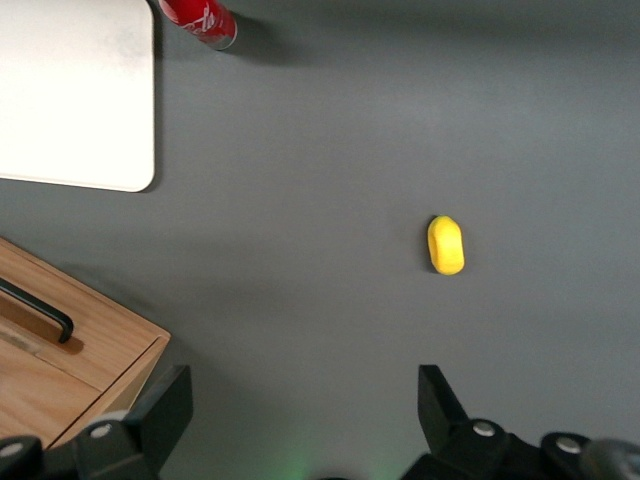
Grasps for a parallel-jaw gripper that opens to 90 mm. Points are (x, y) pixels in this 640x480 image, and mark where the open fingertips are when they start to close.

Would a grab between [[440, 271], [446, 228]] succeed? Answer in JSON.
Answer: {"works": false, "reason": "finger_hits_object"}

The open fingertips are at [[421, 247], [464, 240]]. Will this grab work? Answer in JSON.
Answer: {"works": true}

